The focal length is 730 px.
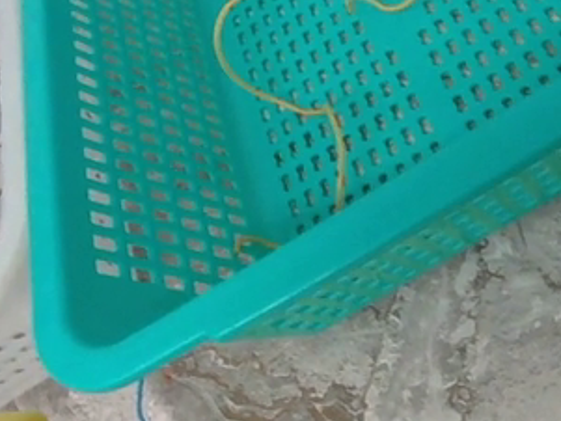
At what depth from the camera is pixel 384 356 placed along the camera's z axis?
288 mm

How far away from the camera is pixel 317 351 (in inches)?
12.09

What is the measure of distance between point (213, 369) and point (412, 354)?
97 millimetres

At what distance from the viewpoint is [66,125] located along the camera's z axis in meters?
0.294

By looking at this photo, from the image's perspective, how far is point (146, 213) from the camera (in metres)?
0.295

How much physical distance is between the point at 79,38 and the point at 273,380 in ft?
0.559

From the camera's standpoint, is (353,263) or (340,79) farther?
(340,79)

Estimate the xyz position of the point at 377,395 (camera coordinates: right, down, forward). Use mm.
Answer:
(38, 71, 283)

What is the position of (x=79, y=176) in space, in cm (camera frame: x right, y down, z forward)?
(-7.2, -1.3, 28.1)

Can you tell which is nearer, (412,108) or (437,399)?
(437,399)

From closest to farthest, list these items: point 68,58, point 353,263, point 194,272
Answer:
1. point 353,263
2. point 194,272
3. point 68,58

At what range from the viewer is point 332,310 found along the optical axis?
278 millimetres

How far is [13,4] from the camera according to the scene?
34.4cm

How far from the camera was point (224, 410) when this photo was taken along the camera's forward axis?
12.72 inches

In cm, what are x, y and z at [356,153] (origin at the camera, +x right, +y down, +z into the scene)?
(3.5, -2.6, 33.0)

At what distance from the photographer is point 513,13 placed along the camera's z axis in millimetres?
309

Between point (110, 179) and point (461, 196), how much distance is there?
160mm

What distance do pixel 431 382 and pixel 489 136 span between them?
0.128 m

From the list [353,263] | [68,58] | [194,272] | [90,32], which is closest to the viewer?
[353,263]

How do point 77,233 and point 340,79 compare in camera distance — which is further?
point 340,79

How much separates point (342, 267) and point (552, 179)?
0.319ft

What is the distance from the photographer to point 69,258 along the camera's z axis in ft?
0.838

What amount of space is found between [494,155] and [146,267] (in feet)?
0.484
